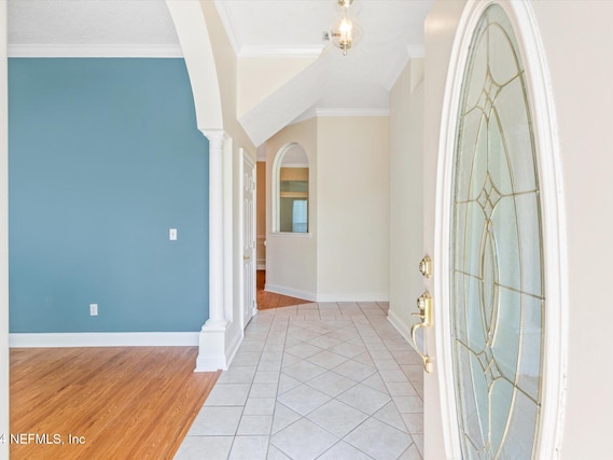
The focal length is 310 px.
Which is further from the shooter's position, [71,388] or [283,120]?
[283,120]

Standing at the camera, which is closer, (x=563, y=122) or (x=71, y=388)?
(x=563, y=122)

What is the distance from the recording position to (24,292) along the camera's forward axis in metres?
3.07

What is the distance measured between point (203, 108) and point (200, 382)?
2.15 meters

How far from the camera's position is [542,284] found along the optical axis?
57cm

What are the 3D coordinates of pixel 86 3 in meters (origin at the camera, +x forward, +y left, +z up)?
(2.52, 1.76, 1.81)

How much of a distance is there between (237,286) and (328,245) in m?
2.01

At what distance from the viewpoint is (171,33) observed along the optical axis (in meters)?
2.86

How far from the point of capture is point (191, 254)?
123 inches

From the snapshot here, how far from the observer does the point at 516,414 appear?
0.67 m

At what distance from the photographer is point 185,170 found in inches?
122

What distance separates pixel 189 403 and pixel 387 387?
140 centimetres

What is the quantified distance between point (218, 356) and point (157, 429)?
2.51ft

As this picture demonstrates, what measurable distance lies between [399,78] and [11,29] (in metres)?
3.76

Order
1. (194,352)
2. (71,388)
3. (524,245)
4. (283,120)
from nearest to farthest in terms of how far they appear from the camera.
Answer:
1. (524,245)
2. (71,388)
3. (194,352)
4. (283,120)

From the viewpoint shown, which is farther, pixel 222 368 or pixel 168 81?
pixel 168 81

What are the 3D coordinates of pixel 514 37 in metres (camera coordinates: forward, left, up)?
(0.64, -0.43, 0.40)

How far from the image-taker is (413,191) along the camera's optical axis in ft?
10.3

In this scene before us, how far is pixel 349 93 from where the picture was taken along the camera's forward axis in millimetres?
4172

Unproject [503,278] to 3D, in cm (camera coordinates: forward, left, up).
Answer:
(71, -45, -11)

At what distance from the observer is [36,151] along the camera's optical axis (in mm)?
3066

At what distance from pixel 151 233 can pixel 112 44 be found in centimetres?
183

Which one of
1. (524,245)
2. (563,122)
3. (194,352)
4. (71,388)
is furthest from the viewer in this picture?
(194,352)
